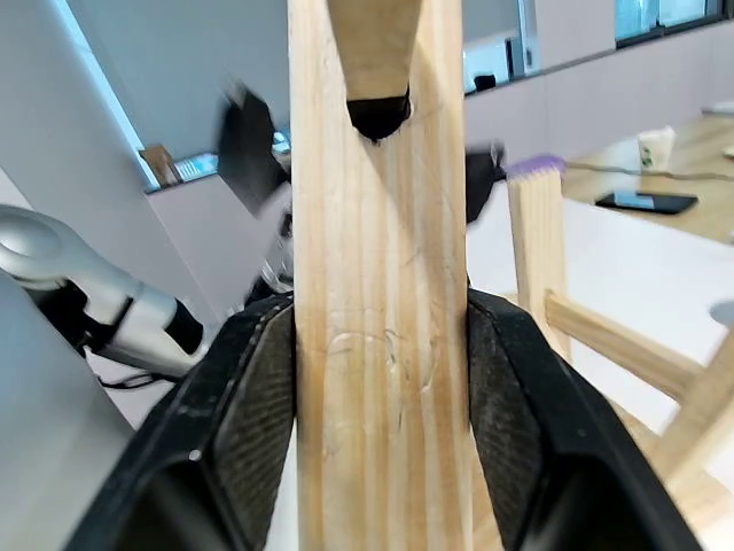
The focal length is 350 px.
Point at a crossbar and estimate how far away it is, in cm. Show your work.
Position in the image: (619, 346)
Edges: (548, 313), (690, 382)
Size in the image = sqrt((690 - 548)^2 + (382 - 313)^2) = 158 px
Real size ≈ 10.7 cm
Distance from the camera = focal length * real size / size in the image = 350 * 10.7 / 158 = 23.7 cm
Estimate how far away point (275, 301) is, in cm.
9.0
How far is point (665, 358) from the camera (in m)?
0.19
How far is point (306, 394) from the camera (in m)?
0.09
